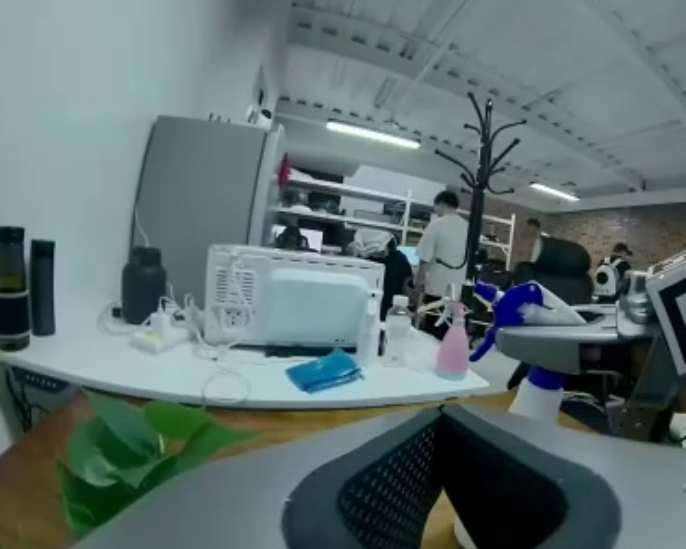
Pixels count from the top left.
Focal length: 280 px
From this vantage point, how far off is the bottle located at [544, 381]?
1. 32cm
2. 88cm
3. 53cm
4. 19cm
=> 4. 19cm
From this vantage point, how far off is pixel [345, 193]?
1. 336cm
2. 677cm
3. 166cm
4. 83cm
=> 1. 336cm
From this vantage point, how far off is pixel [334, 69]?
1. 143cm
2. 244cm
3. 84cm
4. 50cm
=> 2. 244cm
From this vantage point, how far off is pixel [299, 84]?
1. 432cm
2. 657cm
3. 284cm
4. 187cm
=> 3. 284cm
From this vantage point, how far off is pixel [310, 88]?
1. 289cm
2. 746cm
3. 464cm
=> 1. 289cm
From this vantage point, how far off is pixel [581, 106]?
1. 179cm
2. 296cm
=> 1. 179cm
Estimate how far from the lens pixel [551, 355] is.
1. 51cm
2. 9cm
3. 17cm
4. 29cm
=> 3. 17cm
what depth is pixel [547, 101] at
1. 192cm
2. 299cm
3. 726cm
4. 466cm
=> 1. 192cm
